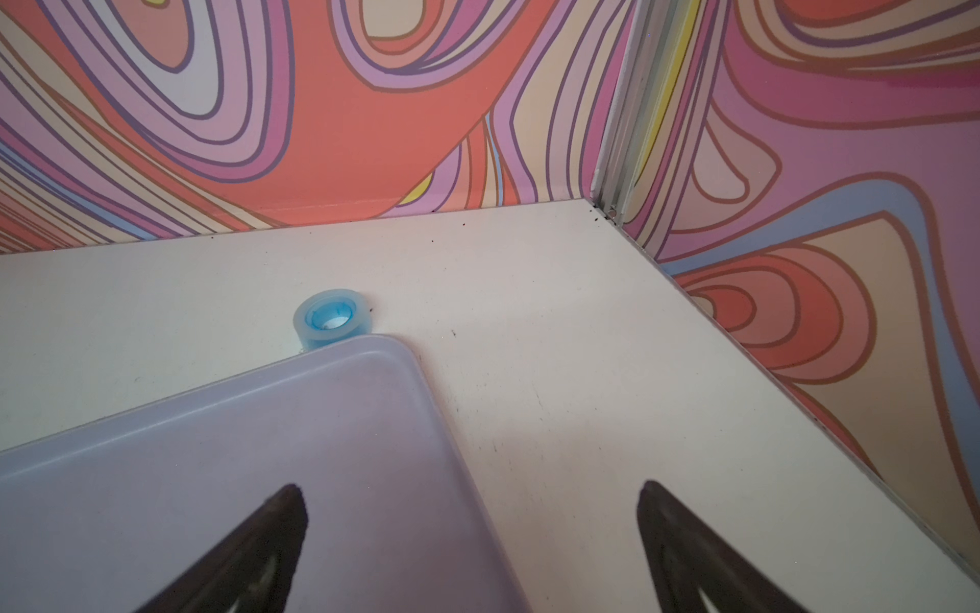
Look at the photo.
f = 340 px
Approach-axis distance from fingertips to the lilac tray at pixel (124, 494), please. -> 53 mm
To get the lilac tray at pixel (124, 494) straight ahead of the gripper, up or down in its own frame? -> down
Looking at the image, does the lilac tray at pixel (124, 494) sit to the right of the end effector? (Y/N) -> N
